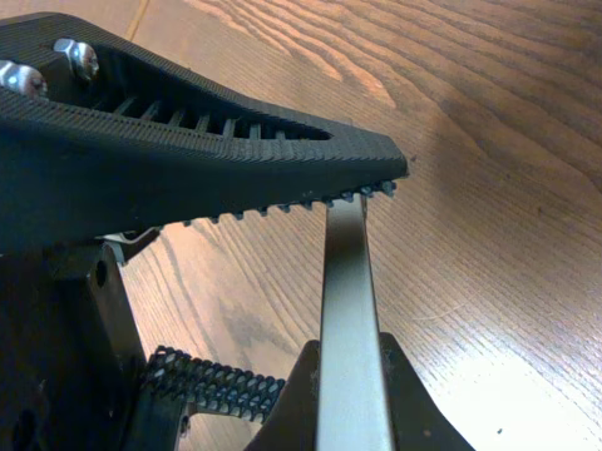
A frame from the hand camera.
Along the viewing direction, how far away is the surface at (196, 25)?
Looks like 49.6 centimetres.
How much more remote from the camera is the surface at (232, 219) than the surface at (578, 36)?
by 17.8 centimetres
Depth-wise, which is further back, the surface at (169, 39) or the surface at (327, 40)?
The surface at (169, 39) is the farther one.
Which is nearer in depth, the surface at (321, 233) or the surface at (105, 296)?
The closer one is the surface at (105, 296).
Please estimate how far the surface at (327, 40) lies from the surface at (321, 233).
Close to 16.2 centimetres.
